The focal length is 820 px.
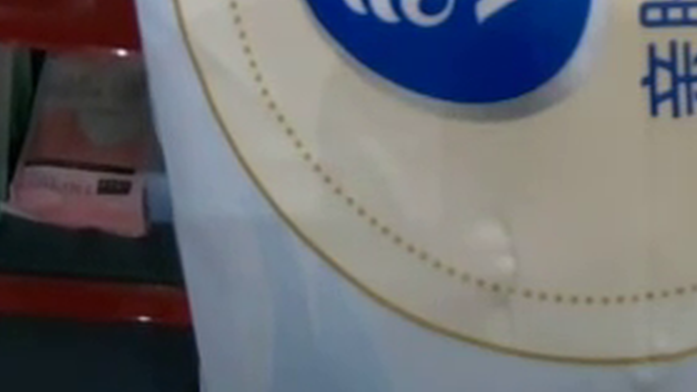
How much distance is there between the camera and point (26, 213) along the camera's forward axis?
2.507 feet

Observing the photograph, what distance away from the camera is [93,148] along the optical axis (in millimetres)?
768

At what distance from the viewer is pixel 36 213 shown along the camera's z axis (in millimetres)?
763

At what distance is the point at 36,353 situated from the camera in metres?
1.106

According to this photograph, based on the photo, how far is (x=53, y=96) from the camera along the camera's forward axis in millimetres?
791
